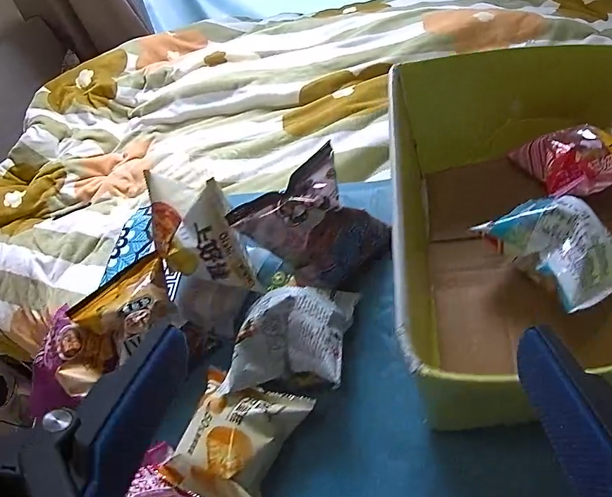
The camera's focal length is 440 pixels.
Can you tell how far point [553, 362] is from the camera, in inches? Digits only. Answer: 3.4
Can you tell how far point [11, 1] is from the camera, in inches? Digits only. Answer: 47.2
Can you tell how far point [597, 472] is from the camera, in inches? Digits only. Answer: 2.4
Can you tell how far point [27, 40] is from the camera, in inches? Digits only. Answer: 49.1
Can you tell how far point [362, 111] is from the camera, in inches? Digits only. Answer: 31.5
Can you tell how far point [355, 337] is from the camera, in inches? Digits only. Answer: 14.4
